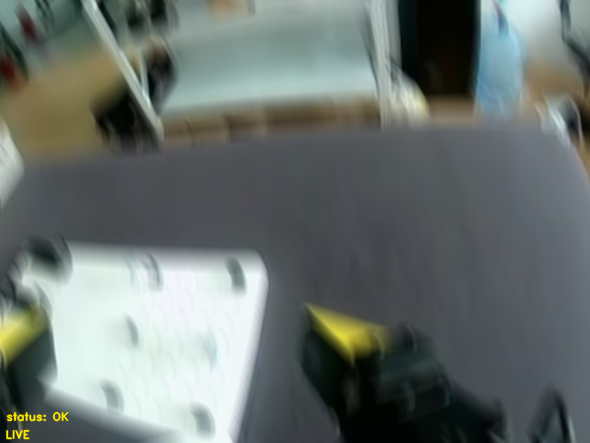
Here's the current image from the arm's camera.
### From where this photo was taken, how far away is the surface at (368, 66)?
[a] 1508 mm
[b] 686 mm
a

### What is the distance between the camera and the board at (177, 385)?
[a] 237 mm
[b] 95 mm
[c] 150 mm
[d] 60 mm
a

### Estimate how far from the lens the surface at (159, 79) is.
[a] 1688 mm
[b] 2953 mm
a

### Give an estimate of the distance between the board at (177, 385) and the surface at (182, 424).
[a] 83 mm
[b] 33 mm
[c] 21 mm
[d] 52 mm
b

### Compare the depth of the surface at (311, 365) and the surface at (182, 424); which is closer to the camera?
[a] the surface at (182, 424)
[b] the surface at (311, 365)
b

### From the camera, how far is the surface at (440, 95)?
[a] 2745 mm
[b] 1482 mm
b

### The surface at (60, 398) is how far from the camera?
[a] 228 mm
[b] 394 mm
a

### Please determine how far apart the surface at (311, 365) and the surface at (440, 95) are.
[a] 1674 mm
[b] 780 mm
a

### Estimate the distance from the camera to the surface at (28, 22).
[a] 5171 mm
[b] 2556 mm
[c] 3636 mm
b

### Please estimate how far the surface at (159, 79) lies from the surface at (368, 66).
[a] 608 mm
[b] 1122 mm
b

